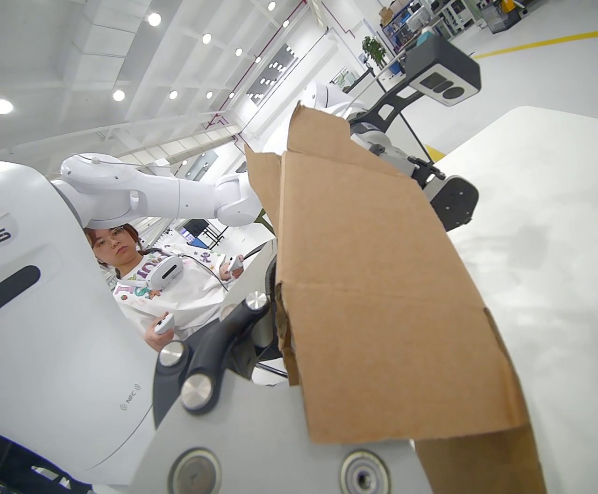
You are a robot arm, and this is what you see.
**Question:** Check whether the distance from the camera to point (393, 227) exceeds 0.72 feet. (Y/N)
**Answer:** N

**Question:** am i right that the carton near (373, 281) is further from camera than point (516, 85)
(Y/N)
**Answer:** N

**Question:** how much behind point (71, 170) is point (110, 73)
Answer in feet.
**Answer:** 11.4 feet

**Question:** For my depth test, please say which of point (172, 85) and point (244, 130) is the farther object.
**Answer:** point (244, 130)

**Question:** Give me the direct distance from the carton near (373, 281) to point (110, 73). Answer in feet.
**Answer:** 19.5 feet

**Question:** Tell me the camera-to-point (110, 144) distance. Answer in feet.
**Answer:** 14.6 feet

